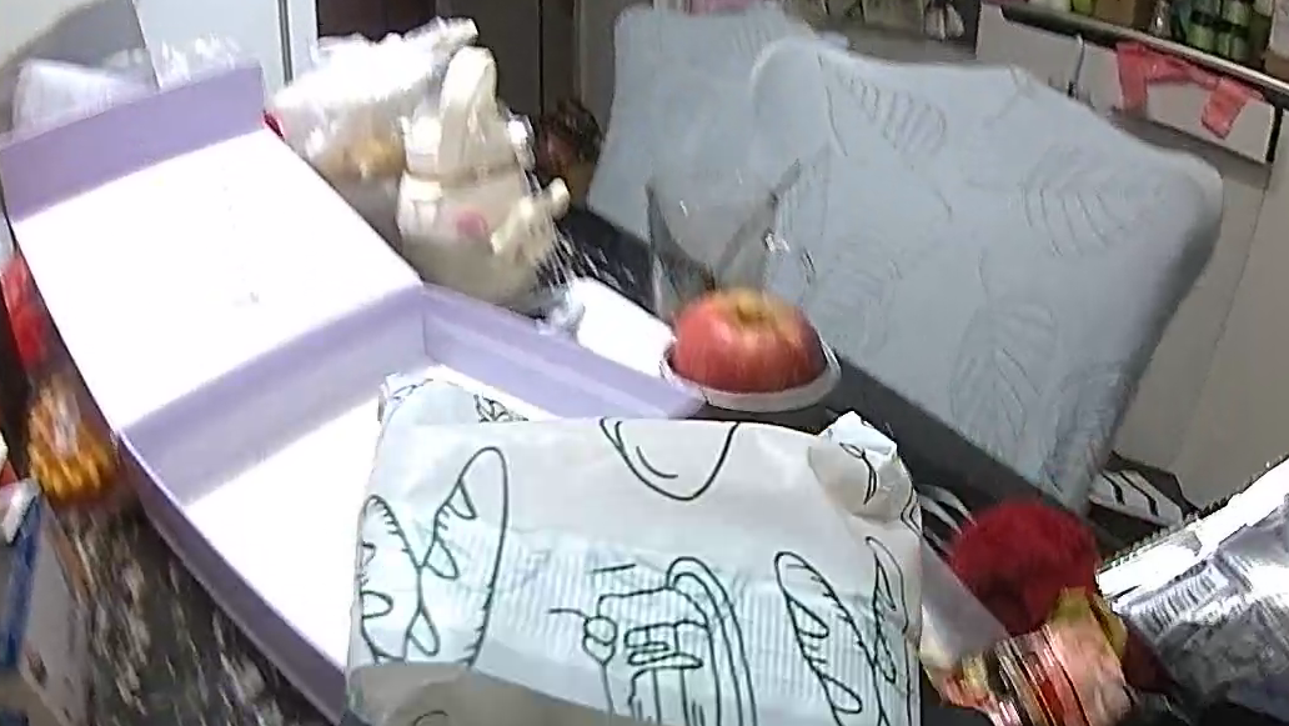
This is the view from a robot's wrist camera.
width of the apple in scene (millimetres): 76
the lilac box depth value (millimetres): 402
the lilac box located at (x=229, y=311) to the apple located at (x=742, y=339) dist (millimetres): 299
